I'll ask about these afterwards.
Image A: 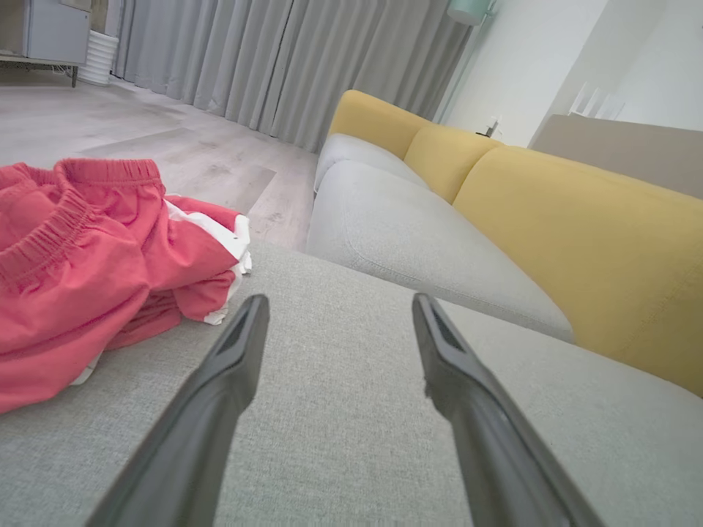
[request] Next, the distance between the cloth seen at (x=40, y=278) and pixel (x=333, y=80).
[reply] 381.1 cm.
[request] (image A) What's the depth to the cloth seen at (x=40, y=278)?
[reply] 17.4 cm.
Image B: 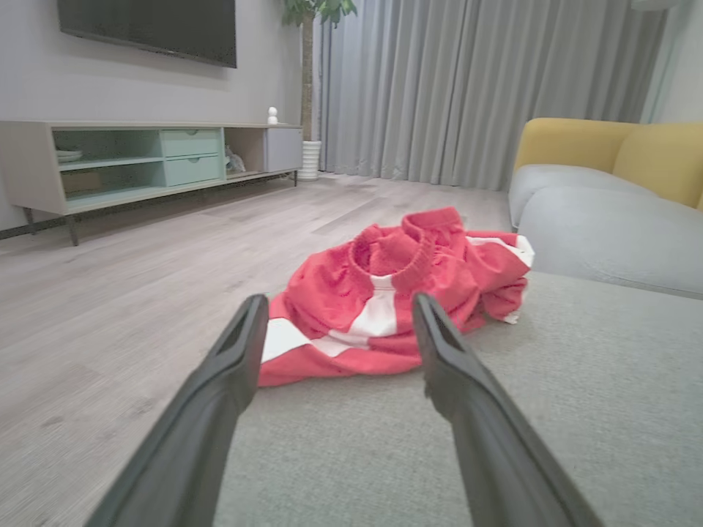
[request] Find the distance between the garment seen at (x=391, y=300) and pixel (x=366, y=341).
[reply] 4.2 cm.
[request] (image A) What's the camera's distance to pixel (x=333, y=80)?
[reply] 353.7 cm.
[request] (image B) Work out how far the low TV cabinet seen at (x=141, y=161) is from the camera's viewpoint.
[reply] 179.1 cm.
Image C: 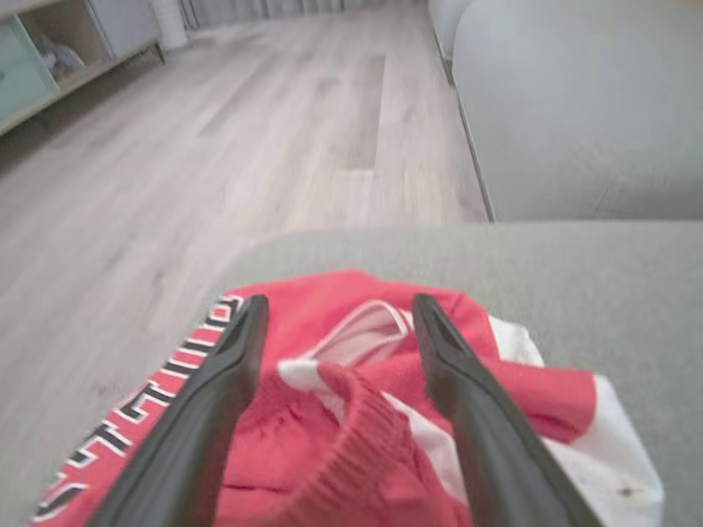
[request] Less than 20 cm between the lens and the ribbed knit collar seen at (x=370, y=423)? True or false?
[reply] True.
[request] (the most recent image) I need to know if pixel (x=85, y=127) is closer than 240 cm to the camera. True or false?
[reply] True.
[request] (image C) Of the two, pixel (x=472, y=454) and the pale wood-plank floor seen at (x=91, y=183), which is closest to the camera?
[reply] Pixel (x=472, y=454).
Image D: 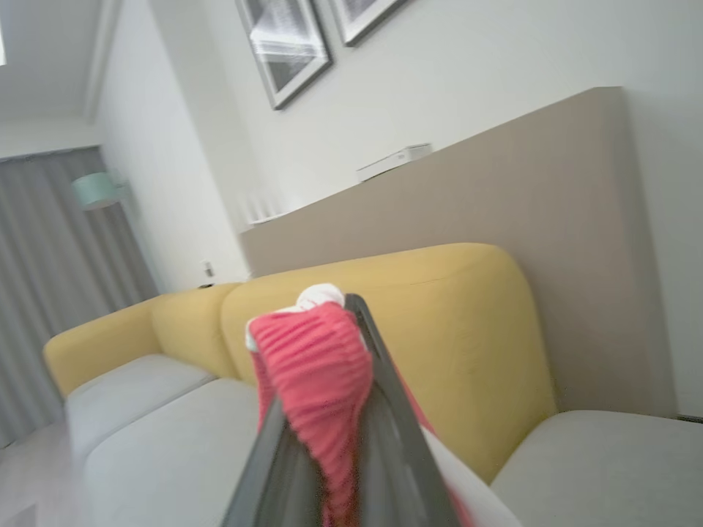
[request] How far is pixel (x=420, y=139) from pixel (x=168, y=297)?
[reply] 192.9 cm.
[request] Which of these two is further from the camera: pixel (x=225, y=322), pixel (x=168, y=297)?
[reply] Pixel (x=168, y=297).
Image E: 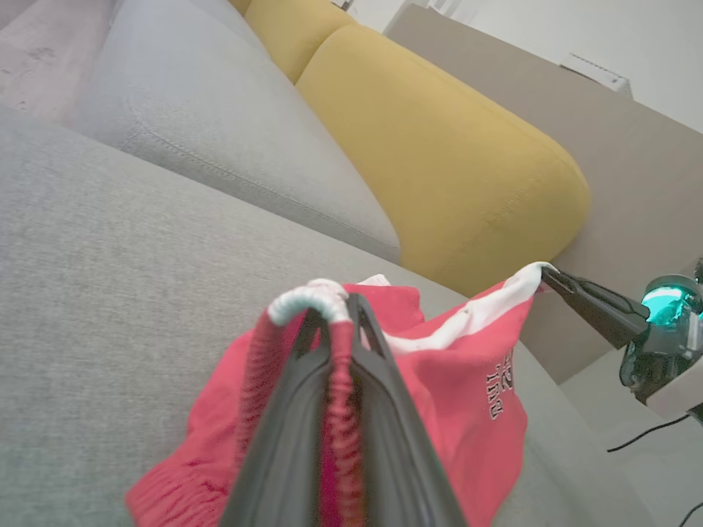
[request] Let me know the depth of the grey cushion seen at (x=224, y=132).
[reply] 50.6 cm.
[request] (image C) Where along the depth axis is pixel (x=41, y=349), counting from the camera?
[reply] 73.4 cm.
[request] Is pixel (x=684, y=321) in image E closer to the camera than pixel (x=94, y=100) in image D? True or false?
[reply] True.
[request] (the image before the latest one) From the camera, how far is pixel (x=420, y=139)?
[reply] 125.4 cm.
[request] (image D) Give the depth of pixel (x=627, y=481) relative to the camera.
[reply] 45.3 cm.
